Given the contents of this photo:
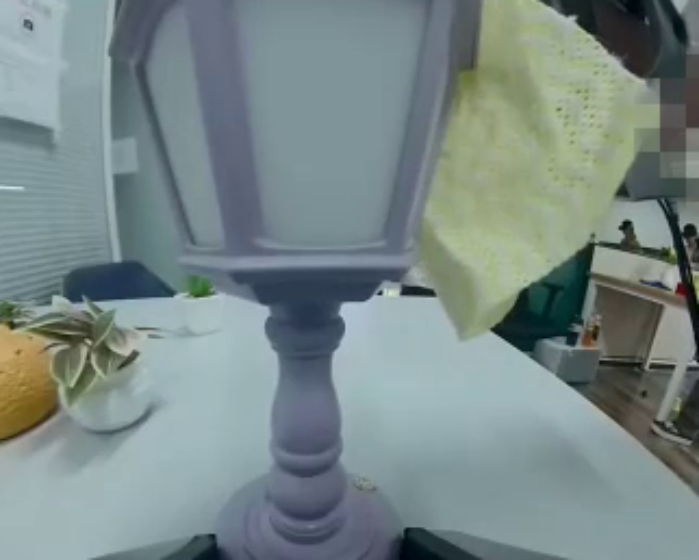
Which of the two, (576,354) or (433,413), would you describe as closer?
(433,413)

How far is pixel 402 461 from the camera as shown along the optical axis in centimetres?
15.7

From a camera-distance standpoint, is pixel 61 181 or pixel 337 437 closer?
pixel 337 437

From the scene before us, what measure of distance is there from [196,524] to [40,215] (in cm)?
107.2

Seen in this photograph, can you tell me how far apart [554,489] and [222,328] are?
1.238 feet

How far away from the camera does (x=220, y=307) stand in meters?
0.390

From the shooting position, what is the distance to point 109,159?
107.4 centimetres

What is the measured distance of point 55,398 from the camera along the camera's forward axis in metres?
0.173

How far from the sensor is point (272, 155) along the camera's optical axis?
0.150 feet

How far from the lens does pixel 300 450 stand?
3.43 inches

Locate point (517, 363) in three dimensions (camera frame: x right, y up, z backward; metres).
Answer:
(0.173, -0.077, -0.311)

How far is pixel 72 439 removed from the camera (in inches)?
5.78

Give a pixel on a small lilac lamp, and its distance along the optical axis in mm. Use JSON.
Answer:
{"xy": [309, 248], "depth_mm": 53}

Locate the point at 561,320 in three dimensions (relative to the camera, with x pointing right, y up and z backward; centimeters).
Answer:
(134.2, -19.2, -191.7)

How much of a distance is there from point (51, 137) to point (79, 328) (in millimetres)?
1073

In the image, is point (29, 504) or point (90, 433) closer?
point (29, 504)

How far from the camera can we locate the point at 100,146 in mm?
1023

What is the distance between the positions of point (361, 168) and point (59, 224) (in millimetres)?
1169
